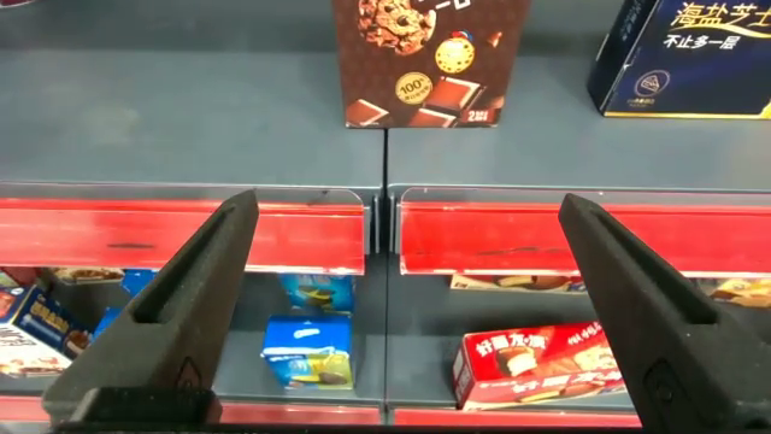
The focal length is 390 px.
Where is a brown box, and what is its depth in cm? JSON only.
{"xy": [427, 50], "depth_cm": 20.2}
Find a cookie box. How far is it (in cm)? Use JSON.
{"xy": [521, 367], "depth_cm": 44.6}
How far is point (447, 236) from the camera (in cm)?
21.1
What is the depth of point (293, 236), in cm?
21.4
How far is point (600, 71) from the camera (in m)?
0.25
